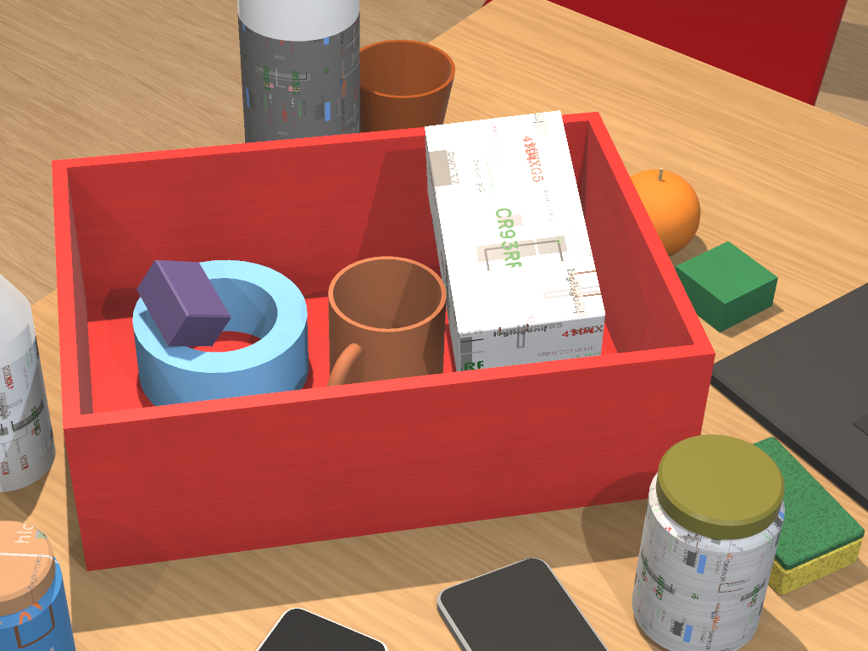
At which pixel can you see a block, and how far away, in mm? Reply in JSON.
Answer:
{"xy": [726, 286], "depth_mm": 1180}

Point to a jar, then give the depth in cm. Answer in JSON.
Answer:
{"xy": [708, 544], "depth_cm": 89.8}

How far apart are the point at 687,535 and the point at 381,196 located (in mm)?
384

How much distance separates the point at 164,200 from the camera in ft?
3.744

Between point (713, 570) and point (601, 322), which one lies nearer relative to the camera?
point (713, 570)

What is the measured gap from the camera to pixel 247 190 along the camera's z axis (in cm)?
114.9

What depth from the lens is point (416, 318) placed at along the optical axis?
3.623 feet

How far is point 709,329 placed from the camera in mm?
1185

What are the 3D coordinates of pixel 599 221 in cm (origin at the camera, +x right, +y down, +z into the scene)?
(11.6, -7.3, 116.8)

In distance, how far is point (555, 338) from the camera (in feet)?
3.286

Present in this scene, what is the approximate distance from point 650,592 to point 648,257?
8.96 inches

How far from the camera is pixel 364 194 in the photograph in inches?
46.12

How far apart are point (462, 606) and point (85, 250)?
1.255ft

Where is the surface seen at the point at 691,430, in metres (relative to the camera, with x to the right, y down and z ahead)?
(0.159, 0.065, 1.024)

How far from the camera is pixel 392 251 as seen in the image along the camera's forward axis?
121.0cm

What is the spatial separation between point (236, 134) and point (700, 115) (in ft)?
4.674

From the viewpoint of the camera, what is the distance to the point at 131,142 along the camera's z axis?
8.780 feet

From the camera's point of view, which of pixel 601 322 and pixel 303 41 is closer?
pixel 601 322

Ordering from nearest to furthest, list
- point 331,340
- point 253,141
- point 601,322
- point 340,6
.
point 601,322
point 331,340
point 340,6
point 253,141
